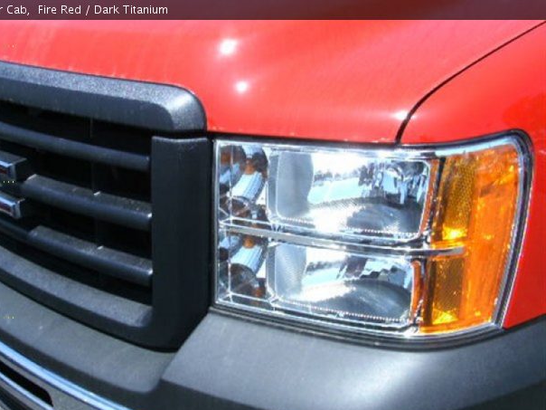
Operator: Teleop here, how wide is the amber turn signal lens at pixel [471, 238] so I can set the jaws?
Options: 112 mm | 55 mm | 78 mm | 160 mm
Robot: 112 mm
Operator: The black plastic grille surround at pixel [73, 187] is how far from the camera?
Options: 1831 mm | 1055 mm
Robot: 1831 mm
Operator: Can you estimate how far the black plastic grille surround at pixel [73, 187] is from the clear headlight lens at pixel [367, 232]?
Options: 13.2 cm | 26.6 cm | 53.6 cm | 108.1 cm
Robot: 53.6 cm
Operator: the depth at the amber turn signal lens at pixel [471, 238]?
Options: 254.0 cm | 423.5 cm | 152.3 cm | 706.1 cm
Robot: 152.3 cm
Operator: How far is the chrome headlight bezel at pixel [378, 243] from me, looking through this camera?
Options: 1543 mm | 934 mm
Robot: 1543 mm
